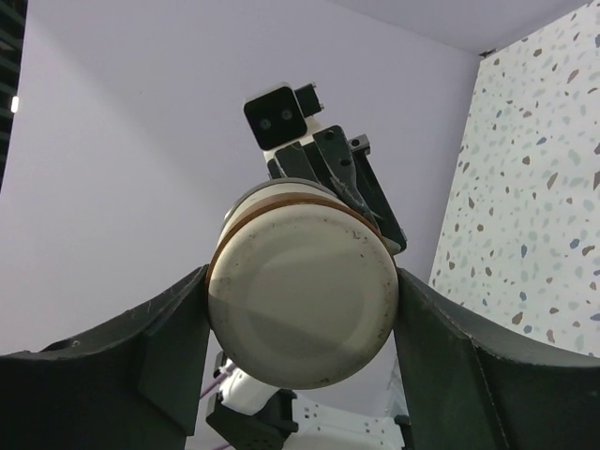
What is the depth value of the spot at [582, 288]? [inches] about 19.1 in
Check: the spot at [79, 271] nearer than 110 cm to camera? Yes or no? yes
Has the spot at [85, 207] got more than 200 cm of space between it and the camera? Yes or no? no
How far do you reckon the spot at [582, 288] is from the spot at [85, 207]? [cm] about 85.5 cm
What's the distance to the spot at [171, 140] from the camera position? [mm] about 747 mm
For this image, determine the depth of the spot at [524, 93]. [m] about 0.665 m
